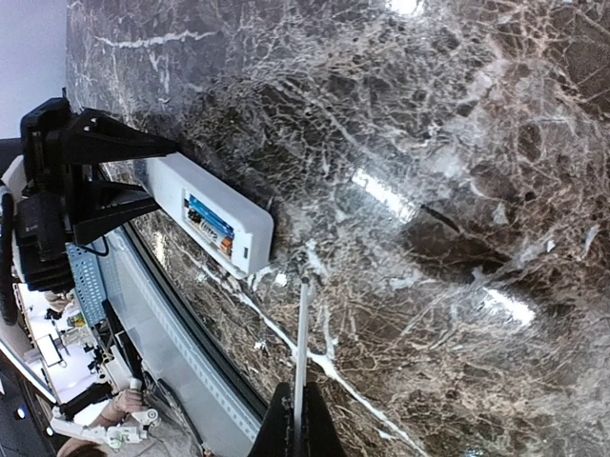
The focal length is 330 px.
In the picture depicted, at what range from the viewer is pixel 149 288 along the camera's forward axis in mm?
379

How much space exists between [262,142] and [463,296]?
11.2cm

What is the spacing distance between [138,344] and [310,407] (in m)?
0.694

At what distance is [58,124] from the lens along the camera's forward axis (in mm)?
170

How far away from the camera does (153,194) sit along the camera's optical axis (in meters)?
0.217

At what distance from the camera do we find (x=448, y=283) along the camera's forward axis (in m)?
0.109

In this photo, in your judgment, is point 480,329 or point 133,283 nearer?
point 480,329

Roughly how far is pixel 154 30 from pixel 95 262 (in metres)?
0.648

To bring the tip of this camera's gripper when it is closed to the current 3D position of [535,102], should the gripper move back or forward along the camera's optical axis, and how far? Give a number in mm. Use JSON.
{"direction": "back", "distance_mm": 24}

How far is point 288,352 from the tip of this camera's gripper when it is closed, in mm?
111

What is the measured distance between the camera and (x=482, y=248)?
3.78 inches

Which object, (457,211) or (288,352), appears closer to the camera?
(457,211)

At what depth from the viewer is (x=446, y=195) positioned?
0.100 meters

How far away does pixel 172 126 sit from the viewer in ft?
0.704

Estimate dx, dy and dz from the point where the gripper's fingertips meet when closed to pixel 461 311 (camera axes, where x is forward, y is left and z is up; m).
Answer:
(0.015, -0.061, 0.021)

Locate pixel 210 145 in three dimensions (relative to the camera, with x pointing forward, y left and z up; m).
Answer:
(0.186, 0.051, 0.050)

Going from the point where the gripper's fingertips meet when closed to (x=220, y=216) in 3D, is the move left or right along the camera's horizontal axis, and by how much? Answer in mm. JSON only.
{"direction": "left", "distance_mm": 39}

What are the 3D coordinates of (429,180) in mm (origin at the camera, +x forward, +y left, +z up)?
(103, -45, 16)

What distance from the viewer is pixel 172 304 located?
0.343m

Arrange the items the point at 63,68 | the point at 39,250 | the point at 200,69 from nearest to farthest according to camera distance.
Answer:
1. the point at 39,250
2. the point at 200,69
3. the point at 63,68

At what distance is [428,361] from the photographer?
125mm

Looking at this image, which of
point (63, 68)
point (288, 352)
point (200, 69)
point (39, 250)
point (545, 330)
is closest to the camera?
point (545, 330)

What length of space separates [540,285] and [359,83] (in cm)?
9.3

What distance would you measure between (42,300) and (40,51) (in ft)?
12.056

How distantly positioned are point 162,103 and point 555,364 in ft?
0.889

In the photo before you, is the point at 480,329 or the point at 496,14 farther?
the point at 480,329

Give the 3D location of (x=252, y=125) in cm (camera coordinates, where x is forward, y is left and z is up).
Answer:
(15.6, 2.2, 5.2)
